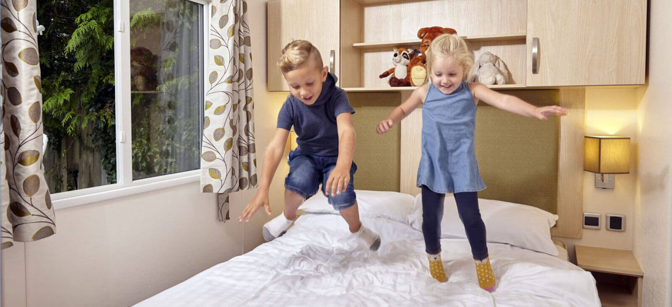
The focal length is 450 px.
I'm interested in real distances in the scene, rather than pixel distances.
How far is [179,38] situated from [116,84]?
538mm

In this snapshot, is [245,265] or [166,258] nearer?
[245,265]

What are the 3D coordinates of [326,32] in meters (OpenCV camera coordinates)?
(-0.06, -0.77, 2.83)

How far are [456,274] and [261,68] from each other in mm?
1857

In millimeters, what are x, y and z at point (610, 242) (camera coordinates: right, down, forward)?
(1587, 517, 2576)

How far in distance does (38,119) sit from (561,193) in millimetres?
2613

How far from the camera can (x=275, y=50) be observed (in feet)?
9.87

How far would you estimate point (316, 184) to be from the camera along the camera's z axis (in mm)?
1783

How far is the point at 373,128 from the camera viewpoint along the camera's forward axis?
302cm

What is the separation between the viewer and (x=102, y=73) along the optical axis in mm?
2039

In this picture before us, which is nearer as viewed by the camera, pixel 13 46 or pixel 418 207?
pixel 13 46

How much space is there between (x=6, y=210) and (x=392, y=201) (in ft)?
6.04

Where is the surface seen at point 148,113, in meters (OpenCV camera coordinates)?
(-0.97, -0.21, 2.31)

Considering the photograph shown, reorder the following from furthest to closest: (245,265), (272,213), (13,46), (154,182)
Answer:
(272,213) > (154,182) > (245,265) > (13,46)

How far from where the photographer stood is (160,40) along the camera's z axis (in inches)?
93.4

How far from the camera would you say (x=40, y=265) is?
1.68 m

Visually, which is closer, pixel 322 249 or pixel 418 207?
pixel 322 249

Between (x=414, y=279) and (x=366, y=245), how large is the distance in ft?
0.92

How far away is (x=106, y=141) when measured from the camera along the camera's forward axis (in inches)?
82.0

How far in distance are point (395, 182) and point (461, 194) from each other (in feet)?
4.32

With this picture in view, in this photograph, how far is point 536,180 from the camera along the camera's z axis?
8.66 feet

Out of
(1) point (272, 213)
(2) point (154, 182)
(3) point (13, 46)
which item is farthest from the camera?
(1) point (272, 213)

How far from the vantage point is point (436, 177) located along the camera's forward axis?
172 cm
